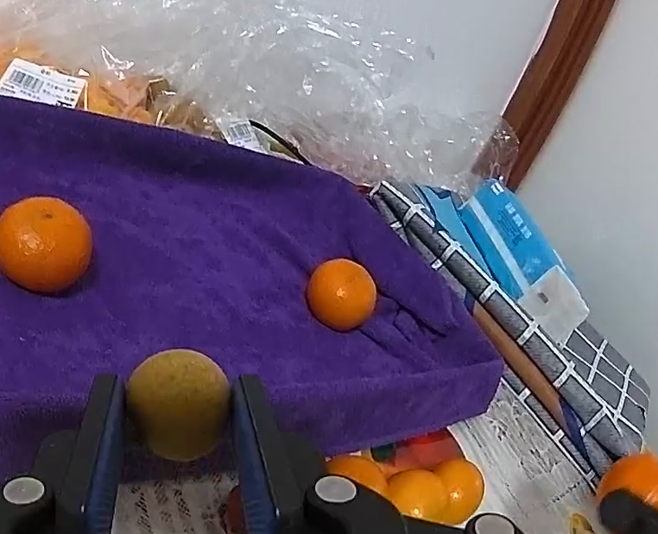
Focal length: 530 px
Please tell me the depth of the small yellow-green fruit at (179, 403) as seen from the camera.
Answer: 108 mm
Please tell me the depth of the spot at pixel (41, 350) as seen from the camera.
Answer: 175 mm
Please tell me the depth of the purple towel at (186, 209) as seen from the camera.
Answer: 319 mm
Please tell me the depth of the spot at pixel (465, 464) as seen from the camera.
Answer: 235 mm
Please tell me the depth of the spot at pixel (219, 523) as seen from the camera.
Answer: 170 mm
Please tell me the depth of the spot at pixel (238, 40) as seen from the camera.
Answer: 429 mm
